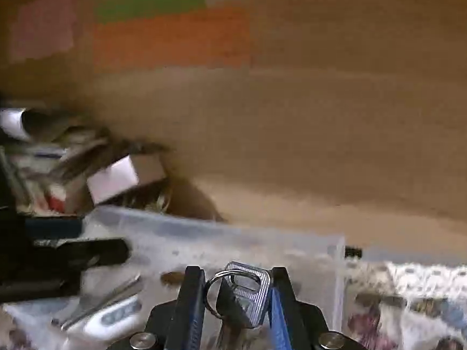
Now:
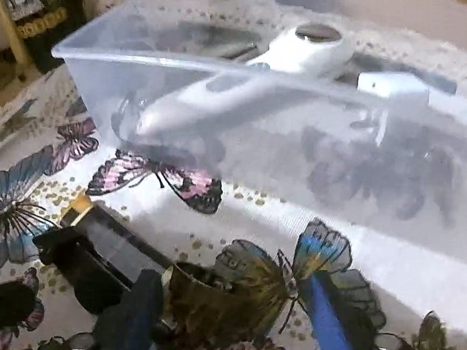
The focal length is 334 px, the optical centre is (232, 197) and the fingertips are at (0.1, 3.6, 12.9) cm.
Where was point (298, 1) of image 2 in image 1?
[173, 235]
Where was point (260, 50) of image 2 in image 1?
[144, 279]
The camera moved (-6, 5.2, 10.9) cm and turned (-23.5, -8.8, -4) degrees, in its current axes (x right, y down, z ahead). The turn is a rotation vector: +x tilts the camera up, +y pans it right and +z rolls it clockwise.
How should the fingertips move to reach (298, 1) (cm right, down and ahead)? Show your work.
In image 1: (173, 235)
Lens distortion: too large to triangulate
Estimated depth ≈ 23.0 cm
Right of the camera ≈ 5.3 cm
Down from the camera ≈ -15.8 cm
From the fingertips = (right, down, depth) - fingertips = (5.3, -15.8, 23.0) - (0.1, 3.6, 12.9) = (5.2, -19.4, 10.1) cm
Between the fingers? no
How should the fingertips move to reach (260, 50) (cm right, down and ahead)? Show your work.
In image 1: (144, 279)
Lens distortion: too large to triangulate
Estimated depth ≈ 25.5 cm
Right of the camera ≈ 2.3 cm
Down from the camera ≈ -12.2 cm
From the fingertips = (right, down, depth) - fingertips = (2.3, -12.2, 25.5) - (0.1, 3.6, 12.9) = (2.2, -15.8, 12.6) cm
Between the fingers? no
